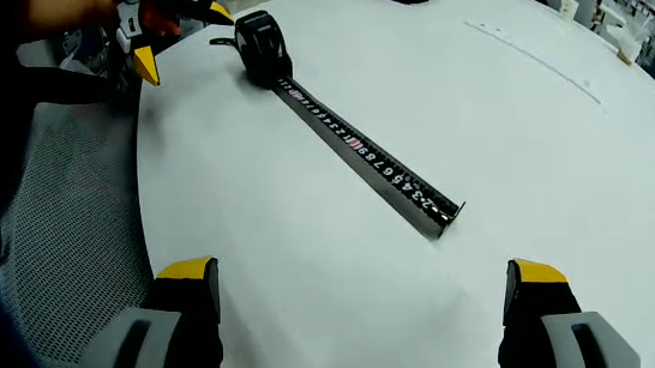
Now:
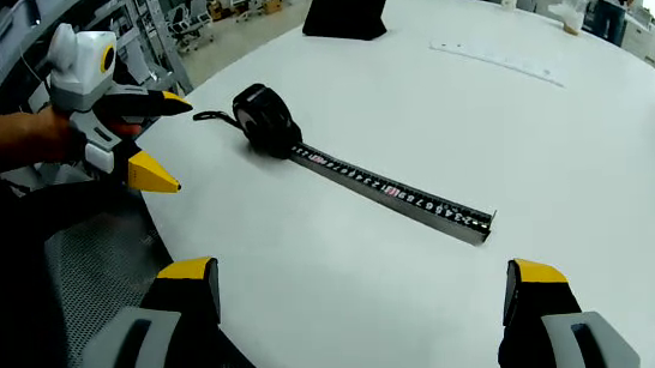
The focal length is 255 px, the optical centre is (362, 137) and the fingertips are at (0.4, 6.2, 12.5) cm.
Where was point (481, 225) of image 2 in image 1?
[441, 215]
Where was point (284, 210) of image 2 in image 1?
[244, 134]
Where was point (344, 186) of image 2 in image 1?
[310, 126]
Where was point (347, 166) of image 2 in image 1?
[321, 107]
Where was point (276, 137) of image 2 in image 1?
[264, 64]
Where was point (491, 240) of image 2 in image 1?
[448, 238]
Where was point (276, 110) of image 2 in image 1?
[268, 37]
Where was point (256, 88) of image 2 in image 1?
[258, 13]
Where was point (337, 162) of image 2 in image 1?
[313, 101]
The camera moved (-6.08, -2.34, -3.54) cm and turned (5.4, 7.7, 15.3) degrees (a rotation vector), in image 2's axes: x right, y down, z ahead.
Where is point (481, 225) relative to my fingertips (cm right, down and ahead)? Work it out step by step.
Match in image 1: (441, 215)
Lens distortion: too large to triangulate
Depth by eye ≈ 20.3 cm
Right of the camera ≈ 10.8 cm
Down from the camera ≈ 8.0 cm
Offset = (right, down, depth) - fingertips = (10.8, 8.0, 20.3) - (0.4, 6.2, 12.5) = (10.4, 1.8, 7.8) cm
Between the fingers? no
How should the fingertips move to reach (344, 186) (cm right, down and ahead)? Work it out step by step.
Match in image 1: (310, 126)
Lens distortion: small
Without the rotation = (310, 126) rotated by (-5.4, -7.7, -15.3) degrees = (275, 169)
Parallax in x = 275 - 344 = -69 px
Pixels from centre = 275 - 362 = -87 px
Depth = (focal length · move right - pixels from centre · move ahead) / parallax = (255 · (-6.08) - (-87) · (-3.54)) / (-69) = (-1550.4 - 307.98) / (-69) = -1858.38 / (-69) = 26.9 cm
Right of the camera = (x - centre x) · depth / focal length = (344 - 362) · 26.9 / 255 = -1.9 cm
Down from the camera = (y - centre y) · depth / focal length = (186 - 137) · 26.9 / 255 = 5.2 cm
Offset = (right, down, depth) - fingertips = (-1.9, 5.2, 26.9) - (0.4, 6.2, 12.5) = (-2.3, -1.0, 14.4) cm
Between the fingers? no
